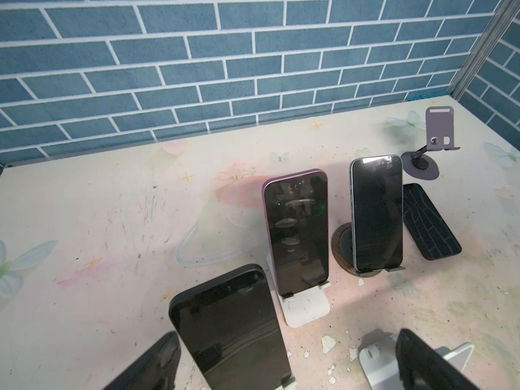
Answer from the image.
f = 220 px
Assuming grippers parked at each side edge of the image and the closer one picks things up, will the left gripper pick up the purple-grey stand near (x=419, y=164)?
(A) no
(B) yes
(A)
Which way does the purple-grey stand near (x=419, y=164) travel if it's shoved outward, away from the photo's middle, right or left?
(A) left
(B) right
(B)
